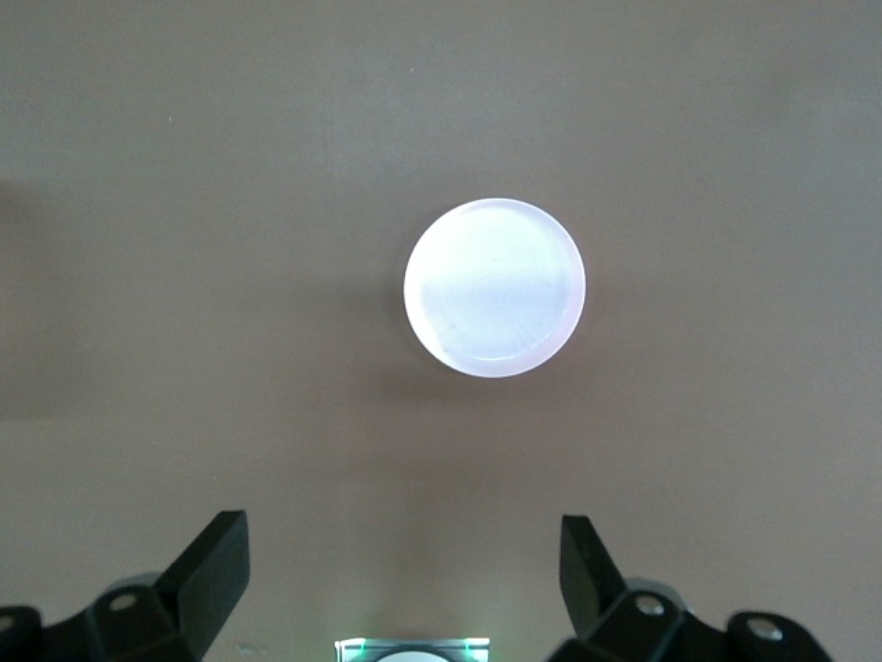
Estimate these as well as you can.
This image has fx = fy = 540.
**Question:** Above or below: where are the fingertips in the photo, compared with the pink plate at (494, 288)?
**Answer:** Below.

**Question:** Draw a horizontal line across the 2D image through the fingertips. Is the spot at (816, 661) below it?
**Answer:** Yes.

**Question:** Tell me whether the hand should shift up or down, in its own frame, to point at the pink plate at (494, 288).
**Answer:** Up.

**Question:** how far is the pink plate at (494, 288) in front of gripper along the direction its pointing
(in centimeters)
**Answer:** Approx. 40.2 centimeters.

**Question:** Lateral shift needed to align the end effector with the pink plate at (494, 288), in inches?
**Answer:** Right by 2.6 inches.

